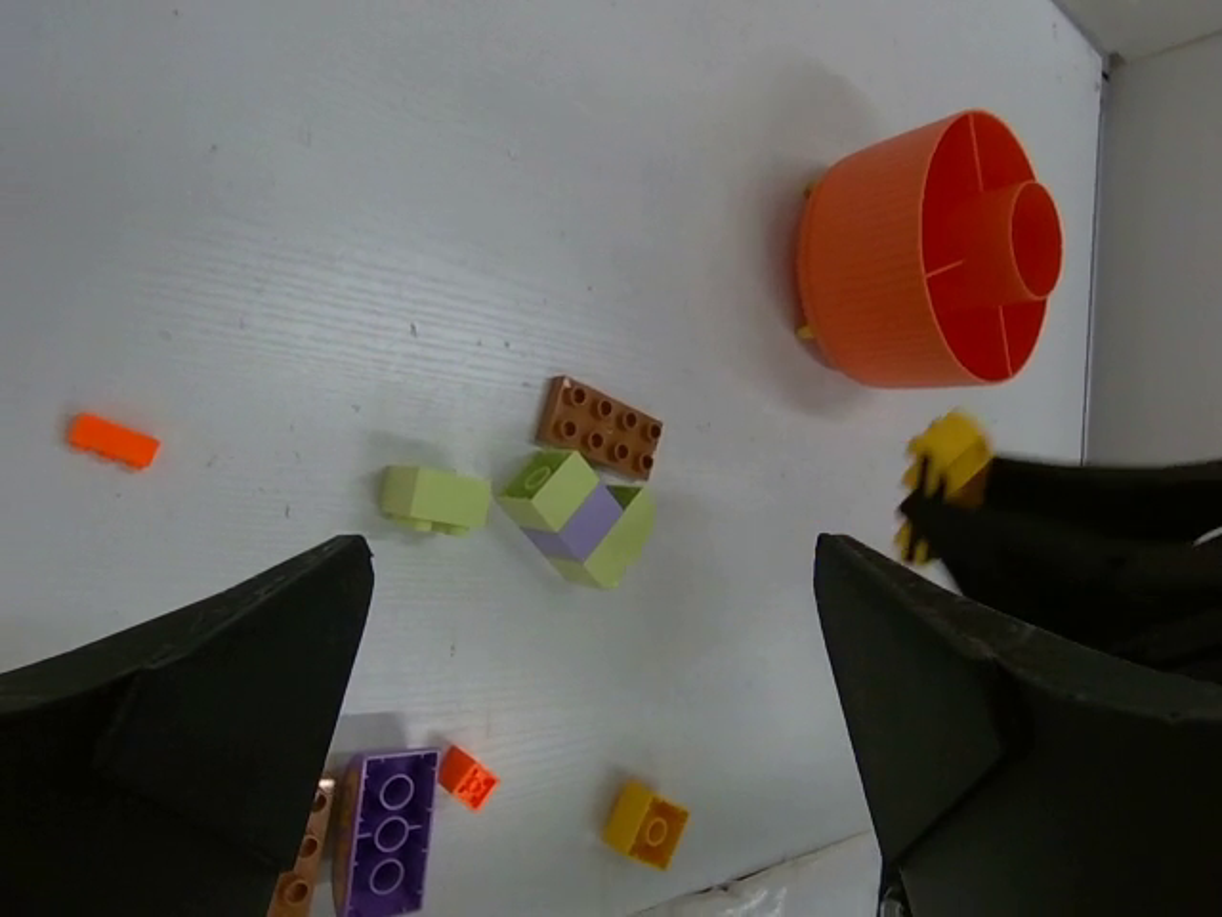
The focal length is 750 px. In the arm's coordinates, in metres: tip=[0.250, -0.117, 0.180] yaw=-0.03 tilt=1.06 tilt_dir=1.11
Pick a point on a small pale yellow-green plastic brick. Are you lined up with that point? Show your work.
Small pale yellow-green plastic brick: pixel (422, 497)
Where the gripper would land, going straight down: (329, 521)
Offset right in the picture ≈ 0.025 m
Offset up in the picture ≈ 0.010 m
Picture right, in the arm's axes = (cos(yaw), sin(yaw)) = (cos(-0.03), sin(-0.03)) = (1.000, -0.030)
Picture up, in the arm's axes = (-sin(yaw), cos(yaw)) = (0.030, 1.000)
Move = offset right * picture right + offset up * picture up = 0.025 * (1.000, -0.030) + 0.010 * (0.030, 1.000) = (0.025, 0.009) m
Target = tip + move = (0.250, -0.117) + (0.025, 0.009) = (0.275, -0.108) m
Length of the move = sqrt(0.025^2 + 0.009^2) = 0.027 m
Lined up (within 0.02 m)? 0.027 >= 0.02, so no
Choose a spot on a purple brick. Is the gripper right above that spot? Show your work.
Purple brick: pixel (583, 533)
Where the gripper would land, going straight down: (329, 521)
Offset right in the picture ≈ 0.098 m
Offset up in the picture ≈ -0.007 m
Picture right, in the arm's axes = (cos(yaw), sin(yaw)) = (cos(-0.03), sin(-0.03)) = (1.000, -0.030)
Picture up, in the arm's axes = (-sin(yaw), cos(yaw)) = (0.030, 1.000)
Move = offset right * picture right + offset up * picture up = 0.098 * (1.000, -0.030) + (-0.007) * (0.030, 1.000) = (0.098, -0.010) m
Target = tip + move = (0.250, -0.117) + (0.098, -0.010) = (0.348, -0.127) m
Length of the move = sqrt(0.098^2 + (-0.010)^2) = 0.099 m
Lined up (within 0.02 m)? 0.099 >= 0.02, so no
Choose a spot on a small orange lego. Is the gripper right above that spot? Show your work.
Small orange lego: pixel (96, 434)
Where the gripper would land, going straight down: (329, 521)
Offset right in the picture ≈ -0.076 m
Offset up in the picture ≈ 0.031 m
Picture right, in the arm's axes = (cos(yaw), sin(yaw)) = (cos(-0.03), sin(-0.03)) = (1.000, -0.030)
Picture up, in the arm's axes = (-sin(yaw), cos(yaw)) = (0.030, 1.000)
Move = offset right * picture right + offset up * picture up = -0.076 * (1.000, -0.030) + 0.031 * (0.030, 1.000) = (-0.075, 0.033) m
Target = tip + move = (0.250, -0.117) + (-0.075, 0.033) = (0.175, -0.084) m
Length of the move = sqrt((-0.075)^2 + 0.033^2) = 0.082 m
Lined up (within 0.02 m)? 0.082 >= 0.02, so no
